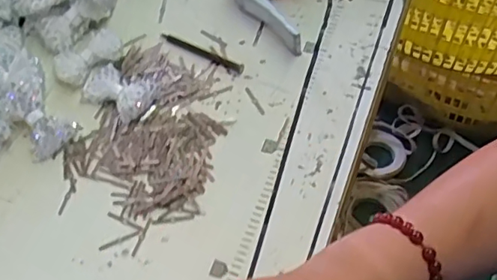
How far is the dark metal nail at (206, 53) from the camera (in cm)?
44.8
